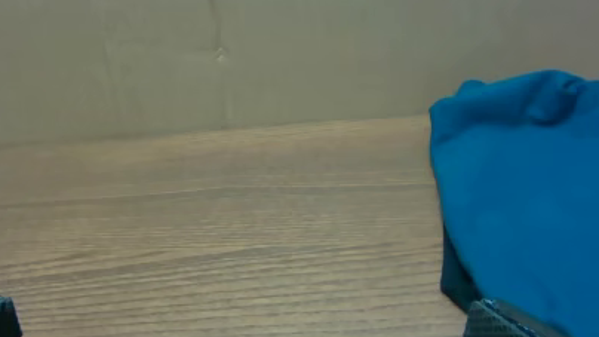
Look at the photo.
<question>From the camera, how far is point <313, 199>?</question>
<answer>Approx. 47.4 cm</answer>
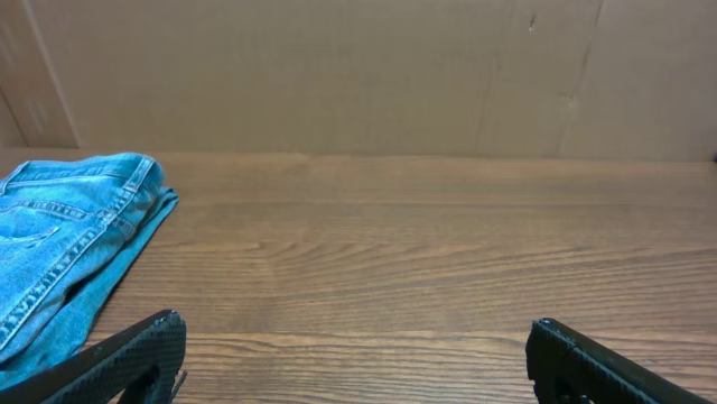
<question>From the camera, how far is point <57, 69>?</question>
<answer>Approx. 54.0 cm</answer>
